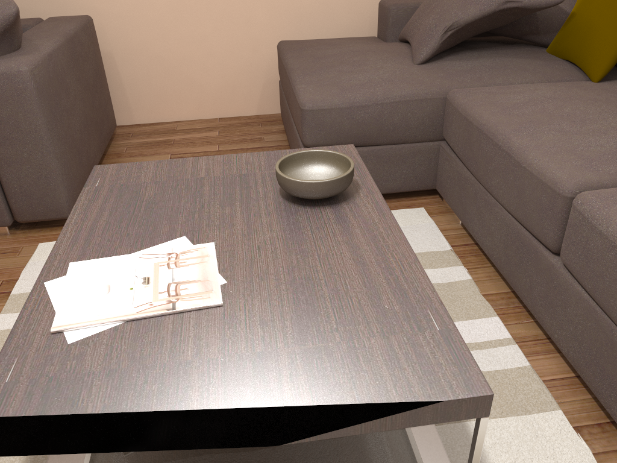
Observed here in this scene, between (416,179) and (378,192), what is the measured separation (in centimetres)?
113

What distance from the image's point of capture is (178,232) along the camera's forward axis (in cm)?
135

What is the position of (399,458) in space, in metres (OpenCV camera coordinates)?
(0.19, 0.47, 1.11)

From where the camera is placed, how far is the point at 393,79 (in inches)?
96.2

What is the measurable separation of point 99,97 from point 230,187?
195cm

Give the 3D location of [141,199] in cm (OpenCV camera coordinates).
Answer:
(-47, -9, 151)

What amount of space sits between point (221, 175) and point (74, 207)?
42 centimetres

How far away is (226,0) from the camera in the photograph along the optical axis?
341 centimetres

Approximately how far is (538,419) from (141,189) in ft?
4.30

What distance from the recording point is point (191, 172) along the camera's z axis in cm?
166

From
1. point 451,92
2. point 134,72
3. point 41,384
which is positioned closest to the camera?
point 41,384

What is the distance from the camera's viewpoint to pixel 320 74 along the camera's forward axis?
2.58m

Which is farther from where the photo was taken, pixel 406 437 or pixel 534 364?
pixel 534 364

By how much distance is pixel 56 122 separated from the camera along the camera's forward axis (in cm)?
236

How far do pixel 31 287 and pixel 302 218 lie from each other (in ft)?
4.32

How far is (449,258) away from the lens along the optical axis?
7.21ft

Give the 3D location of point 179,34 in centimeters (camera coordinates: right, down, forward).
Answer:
(-84, -128, 347)

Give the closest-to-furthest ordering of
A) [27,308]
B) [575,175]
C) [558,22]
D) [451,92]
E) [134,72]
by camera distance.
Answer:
[27,308], [575,175], [451,92], [558,22], [134,72]

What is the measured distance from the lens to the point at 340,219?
138 cm

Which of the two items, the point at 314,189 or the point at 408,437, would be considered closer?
the point at 408,437

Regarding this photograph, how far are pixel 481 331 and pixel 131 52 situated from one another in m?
2.85

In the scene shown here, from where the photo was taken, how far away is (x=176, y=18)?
342 cm

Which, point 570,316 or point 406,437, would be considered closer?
point 406,437
